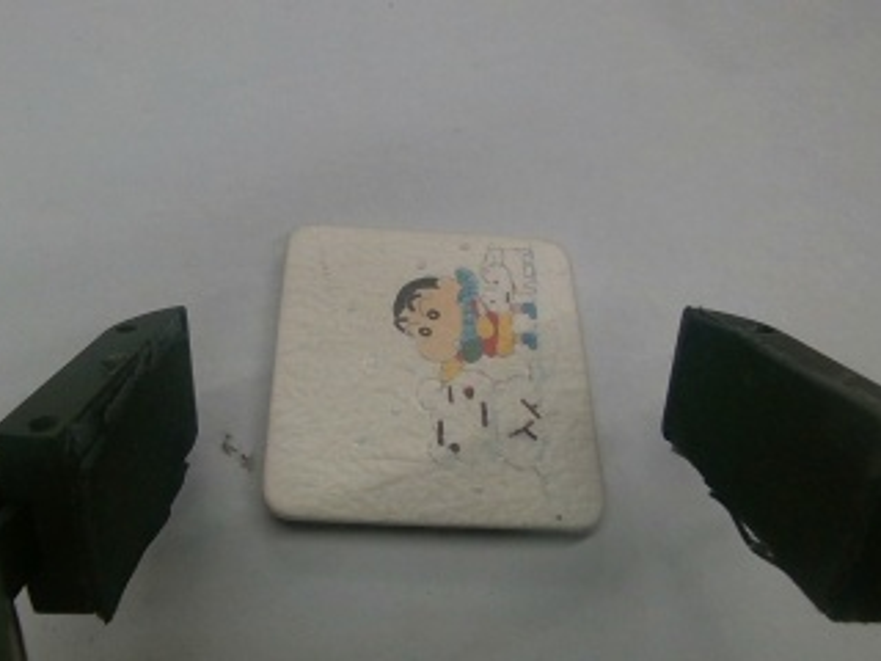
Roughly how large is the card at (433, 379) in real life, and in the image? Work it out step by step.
True span ≈ 5.7 cm
Edge pixels: (277, 372), (588, 386)
Apparent span = √((588 − 277)² + (386 − 372)²) = 311 px
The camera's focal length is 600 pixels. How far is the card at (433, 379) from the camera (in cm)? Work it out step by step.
Depth = focal length × true span / apparent span = 600 × 5.7 / 311 = 11.0 cm
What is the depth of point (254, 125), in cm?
14.2
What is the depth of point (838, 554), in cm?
6.5
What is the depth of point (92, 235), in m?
0.13
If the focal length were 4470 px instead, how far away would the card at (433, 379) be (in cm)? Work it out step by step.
Depth = focal length × true span / apparent span = 4470 × 5.7 / 311 = 81.9 cm
